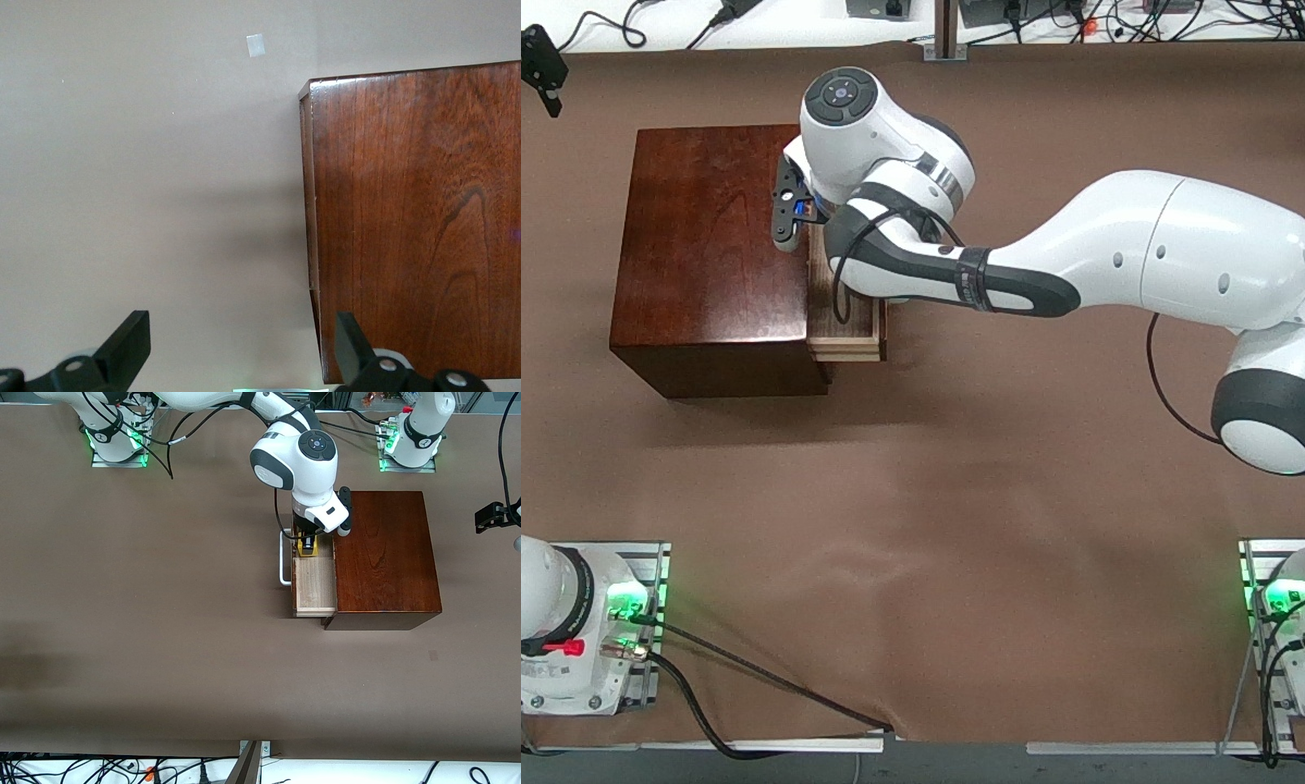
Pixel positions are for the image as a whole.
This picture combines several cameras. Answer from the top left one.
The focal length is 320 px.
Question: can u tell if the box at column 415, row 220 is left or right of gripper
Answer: right

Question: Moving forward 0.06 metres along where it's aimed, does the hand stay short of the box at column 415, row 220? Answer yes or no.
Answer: yes

